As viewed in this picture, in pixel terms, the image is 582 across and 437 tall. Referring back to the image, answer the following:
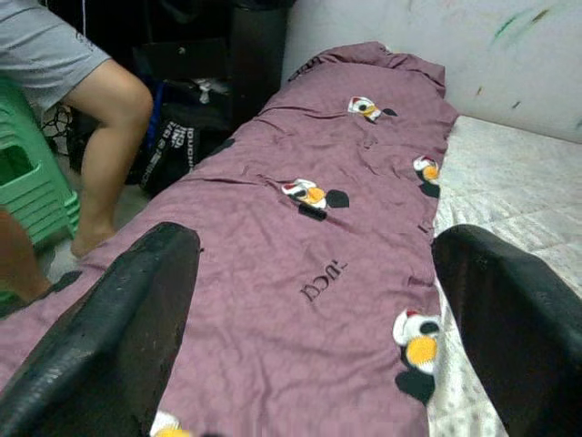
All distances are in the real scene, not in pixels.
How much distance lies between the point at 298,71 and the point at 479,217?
80.4 cm

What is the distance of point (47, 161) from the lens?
0.943 metres

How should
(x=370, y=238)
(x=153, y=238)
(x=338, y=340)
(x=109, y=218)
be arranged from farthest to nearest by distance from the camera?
(x=109, y=218), (x=370, y=238), (x=338, y=340), (x=153, y=238)

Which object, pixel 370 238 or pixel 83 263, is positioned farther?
pixel 370 238

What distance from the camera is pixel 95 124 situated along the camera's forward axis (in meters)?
0.928

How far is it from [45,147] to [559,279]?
110.6 centimetres

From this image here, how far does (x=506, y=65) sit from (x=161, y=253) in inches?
52.81

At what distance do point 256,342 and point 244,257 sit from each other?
15.7 centimetres

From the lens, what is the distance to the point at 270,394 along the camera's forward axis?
1.310 ft

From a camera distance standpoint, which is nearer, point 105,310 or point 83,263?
point 105,310

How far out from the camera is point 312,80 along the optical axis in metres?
1.109

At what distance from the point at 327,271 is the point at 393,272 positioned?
10.2cm

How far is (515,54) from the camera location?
1.109 metres

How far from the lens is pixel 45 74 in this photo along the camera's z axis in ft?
2.637

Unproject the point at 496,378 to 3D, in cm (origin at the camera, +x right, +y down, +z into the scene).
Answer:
(4.2, 3.3, 7.5)

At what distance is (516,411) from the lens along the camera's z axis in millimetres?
69

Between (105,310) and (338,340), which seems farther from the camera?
(338,340)

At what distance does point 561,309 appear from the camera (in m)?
0.062

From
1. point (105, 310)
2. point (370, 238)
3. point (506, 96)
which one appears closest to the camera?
point (105, 310)

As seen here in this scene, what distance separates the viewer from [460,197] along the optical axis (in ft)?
2.682

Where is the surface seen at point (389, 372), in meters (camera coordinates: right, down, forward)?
(0.118, 0.187, 0.439)

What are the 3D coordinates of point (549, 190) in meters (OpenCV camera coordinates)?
(0.622, -0.056, 0.886)

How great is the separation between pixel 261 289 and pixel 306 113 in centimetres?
61.8
